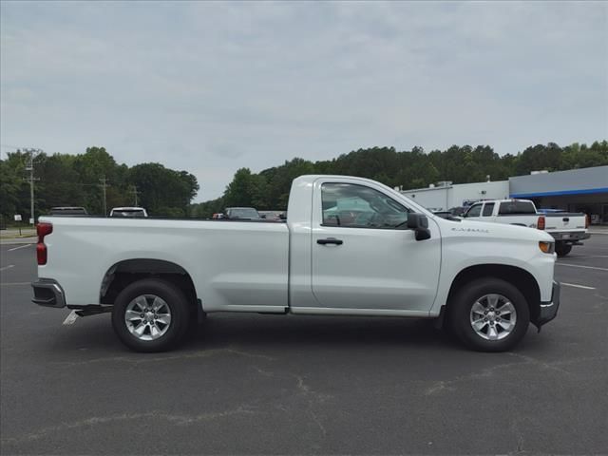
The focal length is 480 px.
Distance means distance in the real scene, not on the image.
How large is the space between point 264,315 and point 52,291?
290cm

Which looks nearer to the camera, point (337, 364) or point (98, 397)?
point (98, 397)

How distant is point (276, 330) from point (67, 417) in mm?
2954

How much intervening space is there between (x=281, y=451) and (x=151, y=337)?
2542 mm

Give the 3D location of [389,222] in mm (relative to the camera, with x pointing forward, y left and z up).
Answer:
(5270, -942, 57)

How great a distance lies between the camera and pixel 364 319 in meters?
6.75

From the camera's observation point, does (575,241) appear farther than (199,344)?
Yes

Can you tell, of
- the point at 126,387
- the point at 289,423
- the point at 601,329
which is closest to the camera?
the point at 289,423

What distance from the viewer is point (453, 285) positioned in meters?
5.34

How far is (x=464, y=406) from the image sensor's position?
3867 mm

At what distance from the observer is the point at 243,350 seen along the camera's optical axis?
5.38 meters

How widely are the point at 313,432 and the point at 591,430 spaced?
1.98 meters

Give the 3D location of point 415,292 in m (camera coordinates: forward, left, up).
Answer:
(5.14, -1.19, -0.69)

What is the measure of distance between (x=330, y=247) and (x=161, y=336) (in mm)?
2060

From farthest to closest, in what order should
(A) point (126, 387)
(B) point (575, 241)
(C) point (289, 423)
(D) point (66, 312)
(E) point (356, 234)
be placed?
(B) point (575, 241)
(D) point (66, 312)
(E) point (356, 234)
(A) point (126, 387)
(C) point (289, 423)

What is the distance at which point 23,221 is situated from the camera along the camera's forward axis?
250 feet

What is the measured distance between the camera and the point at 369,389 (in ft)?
13.9

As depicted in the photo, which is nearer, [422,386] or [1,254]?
[422,386]

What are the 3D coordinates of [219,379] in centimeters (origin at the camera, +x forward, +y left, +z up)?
(447, 78, -141)

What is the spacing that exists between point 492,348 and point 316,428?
2.56 metres

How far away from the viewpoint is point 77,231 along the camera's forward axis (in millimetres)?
5164

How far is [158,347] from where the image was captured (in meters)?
5.20

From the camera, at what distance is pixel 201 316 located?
5.28 metres
